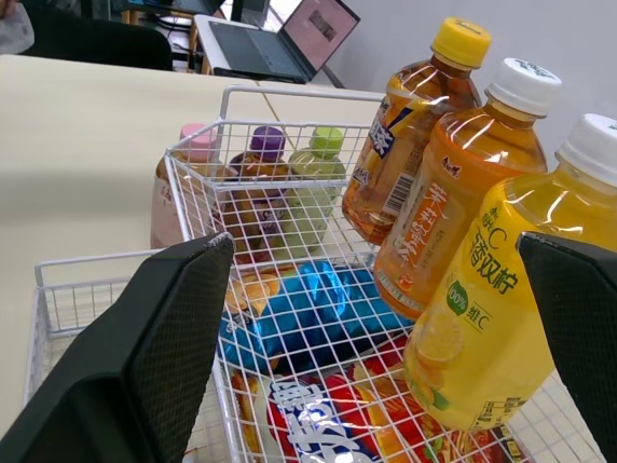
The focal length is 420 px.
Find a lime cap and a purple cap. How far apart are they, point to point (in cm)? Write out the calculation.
Lime cap: pixel (461, 41), depth ≈ 26.1 cm
Purple cap: pixel (266, 144), depth ≈ 39.9 cm
Offset across the image ≈ 15.3 cm
Depth offset = 39.9 - 26.1 = 13.8 cm
Distance = √(offset across the image² + depth offset²) = √(15.3² + 13.8²) = 20.6 cm
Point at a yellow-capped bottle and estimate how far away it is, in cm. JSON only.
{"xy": [478, 357], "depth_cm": 20.8}
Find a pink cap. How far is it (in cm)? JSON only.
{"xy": [207, 138], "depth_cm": 32.4}
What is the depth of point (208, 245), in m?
0.088
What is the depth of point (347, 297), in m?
0.354
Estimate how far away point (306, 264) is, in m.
0.359
